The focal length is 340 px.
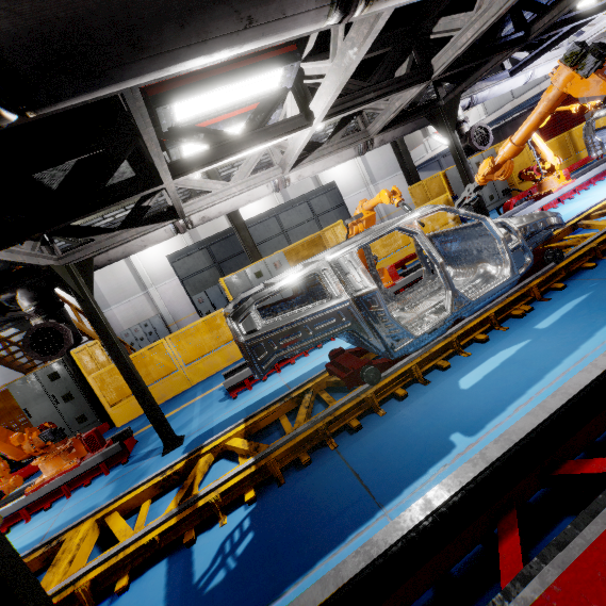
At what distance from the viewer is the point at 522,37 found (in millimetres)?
5169

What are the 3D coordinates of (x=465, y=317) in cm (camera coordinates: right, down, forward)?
(205, 18, 419)

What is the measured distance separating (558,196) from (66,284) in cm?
1117

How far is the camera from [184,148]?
14.6ft

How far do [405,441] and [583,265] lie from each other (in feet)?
12.6

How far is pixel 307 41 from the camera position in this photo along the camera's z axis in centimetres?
356

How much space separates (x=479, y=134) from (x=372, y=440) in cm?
707

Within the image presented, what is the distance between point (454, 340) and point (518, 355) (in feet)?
2.40

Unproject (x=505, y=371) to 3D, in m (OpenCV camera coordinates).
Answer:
(2.11, 0.70, 3.48)

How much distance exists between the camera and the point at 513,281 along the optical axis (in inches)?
164

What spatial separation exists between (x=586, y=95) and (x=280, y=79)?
291 cm

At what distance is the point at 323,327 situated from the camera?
3.56m

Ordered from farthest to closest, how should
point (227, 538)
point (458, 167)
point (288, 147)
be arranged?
point (458, 167) → point (288, 147) → point (227, 538)

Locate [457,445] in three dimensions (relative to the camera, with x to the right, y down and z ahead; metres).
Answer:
(1.32, 1.21, 2.88)

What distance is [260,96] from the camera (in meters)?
3.96

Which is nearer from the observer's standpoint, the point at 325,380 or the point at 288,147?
the point at 325,380

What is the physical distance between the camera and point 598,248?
4.75 m

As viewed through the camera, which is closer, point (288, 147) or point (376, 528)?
point (376, 528)

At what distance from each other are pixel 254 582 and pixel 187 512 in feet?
3.80

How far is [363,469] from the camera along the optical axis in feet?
10.4

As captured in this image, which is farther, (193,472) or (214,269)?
(214,269)

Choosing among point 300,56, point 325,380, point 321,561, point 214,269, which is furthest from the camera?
point 214,269

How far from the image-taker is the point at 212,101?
3.58 meters
